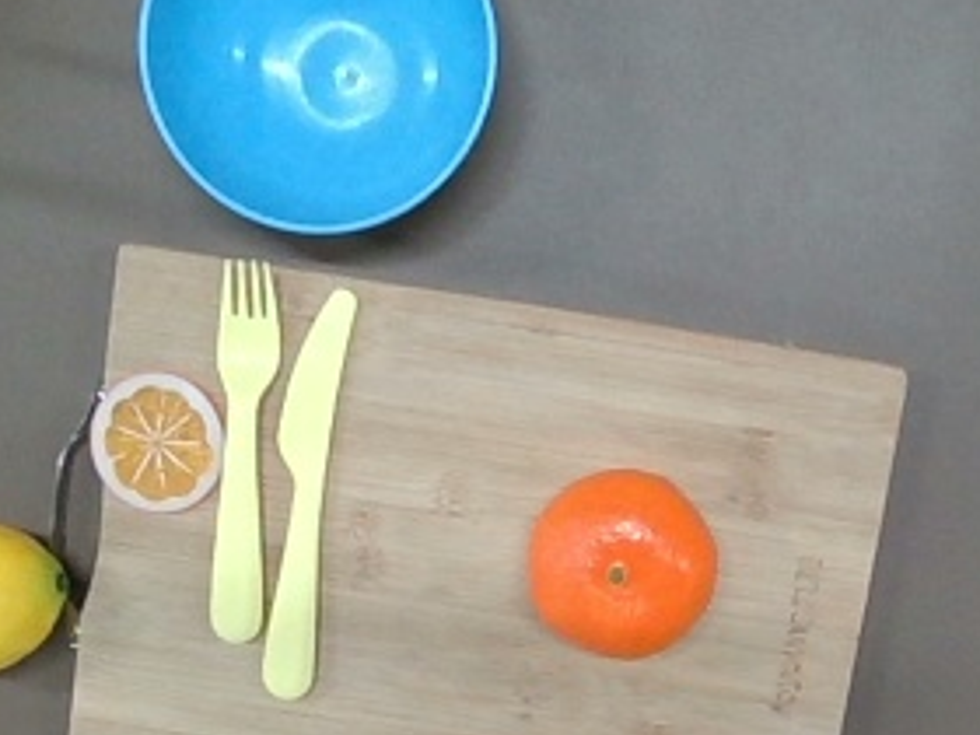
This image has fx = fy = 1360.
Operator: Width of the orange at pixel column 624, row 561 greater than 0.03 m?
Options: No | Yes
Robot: Yes
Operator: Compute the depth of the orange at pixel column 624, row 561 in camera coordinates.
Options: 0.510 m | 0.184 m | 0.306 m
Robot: 0.510 m
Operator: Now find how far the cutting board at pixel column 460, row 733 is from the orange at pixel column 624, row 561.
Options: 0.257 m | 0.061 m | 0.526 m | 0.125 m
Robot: 0.125 m
